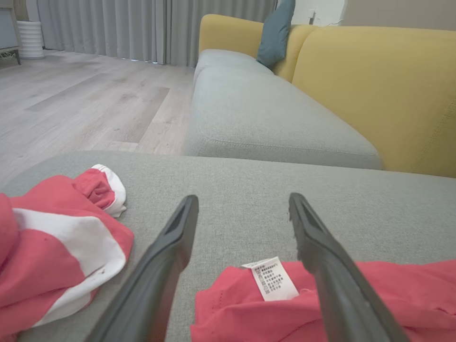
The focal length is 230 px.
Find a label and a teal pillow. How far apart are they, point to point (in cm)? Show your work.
Label: pixel (273, 279), depth: about 17.9 cm
Teal pillow: pixel (275, 33), depth: about 164.1 cm
Difference in the image plane: about 116.1 cm
Depth difference = 164.1 - 17.9 = 146.2 cm
Straight-line distance = sqrt(difference in the image plane^2 + depth difference^2) = sqrt(116.1^2 + 146.2^2) = 186.7 cm
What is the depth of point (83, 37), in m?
3.00
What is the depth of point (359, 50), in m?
0.88
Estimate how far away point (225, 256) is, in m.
0.22
